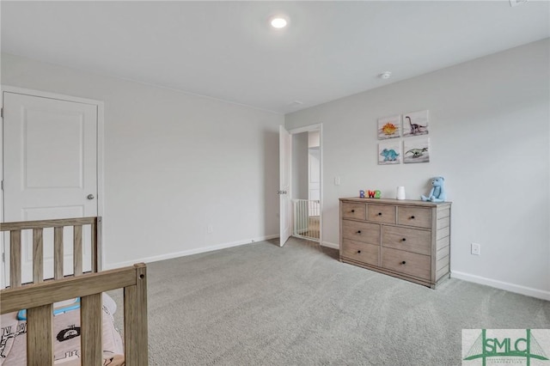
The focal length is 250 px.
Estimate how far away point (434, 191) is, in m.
2.764
